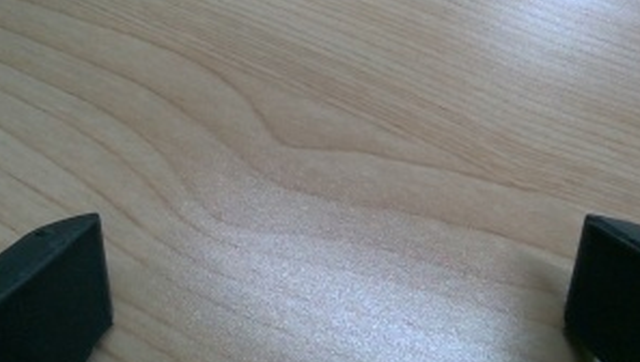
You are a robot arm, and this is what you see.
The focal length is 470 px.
Q1. What's the distance to the point at [509, 128] from the camera position? Tell me briefly.
A1. It's 4.8 inches away.

Q2. At what distance from the camera does the point at [210, 184] appear? Tell me briefly.
A2. It's roughly 4.4 inches from the lens.

Q3. Please report the distance between the lens and the point at [255, 207]. Tell me briefly.
A3. Around 4.3 inches.

Q4. the camera and the point at [5, 61] more than 3 inches apart? Write 1 for yes and 0 for no.
A4. 1

Q5. Give me the depth of the point at [164, 119]. Tell me briefly.
A5. I'd say 4.7 inches.

